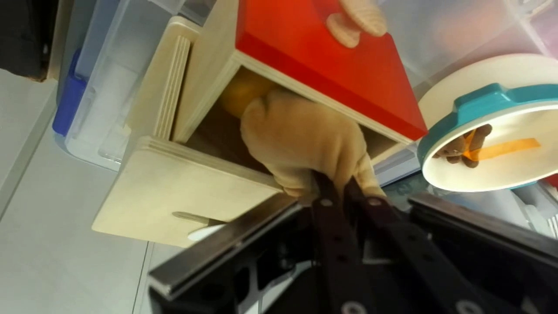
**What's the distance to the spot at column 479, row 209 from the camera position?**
approx. 42.9 centimetres

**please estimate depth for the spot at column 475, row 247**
approx. 10.4 centimetres

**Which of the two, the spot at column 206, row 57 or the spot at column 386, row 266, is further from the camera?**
the spot at column 206, row 57

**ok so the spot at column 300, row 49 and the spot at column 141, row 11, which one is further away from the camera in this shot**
the spot at column 141, row 11

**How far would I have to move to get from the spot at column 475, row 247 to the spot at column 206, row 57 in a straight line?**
approx. 14.6 centimetres

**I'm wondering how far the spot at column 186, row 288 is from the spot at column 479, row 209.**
approx. 45.5 centimetres

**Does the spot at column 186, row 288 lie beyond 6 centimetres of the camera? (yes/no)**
yes

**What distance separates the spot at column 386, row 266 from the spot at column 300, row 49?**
approx. 9.0 centimetres

